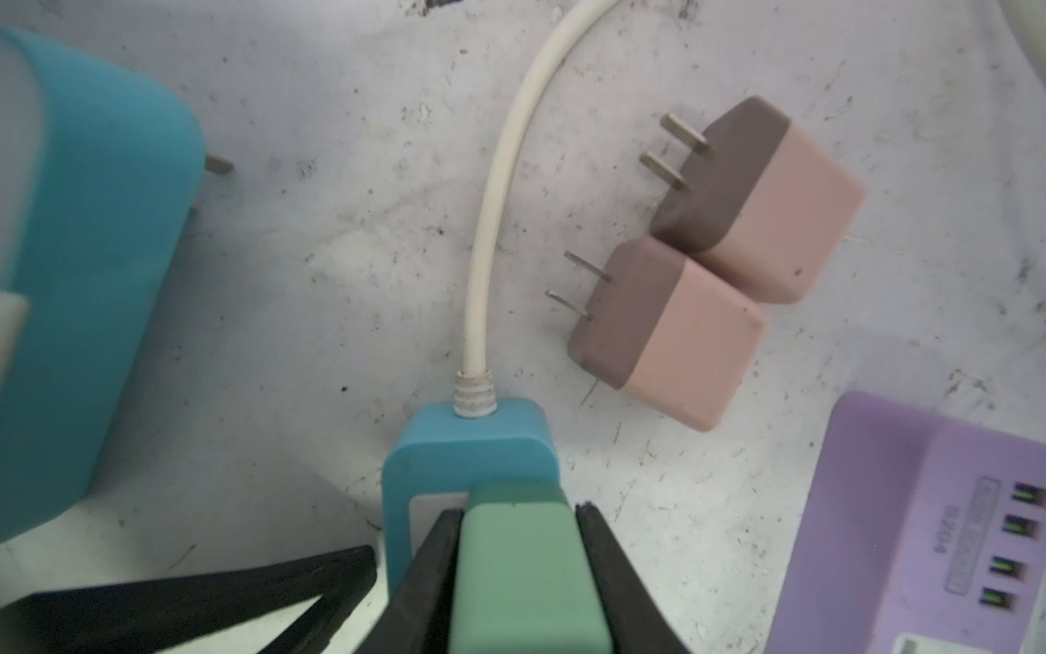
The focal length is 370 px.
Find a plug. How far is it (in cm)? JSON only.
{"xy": [518, 571], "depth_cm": 6.7}
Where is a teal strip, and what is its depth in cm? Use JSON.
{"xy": [431, 453], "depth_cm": 9.9}
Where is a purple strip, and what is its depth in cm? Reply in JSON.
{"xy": [883, 510], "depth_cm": 11.4}
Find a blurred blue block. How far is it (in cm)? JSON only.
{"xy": [96, 255], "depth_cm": 8.7}
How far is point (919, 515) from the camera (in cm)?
10.8
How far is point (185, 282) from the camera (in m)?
0.122
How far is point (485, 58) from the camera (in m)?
0.122
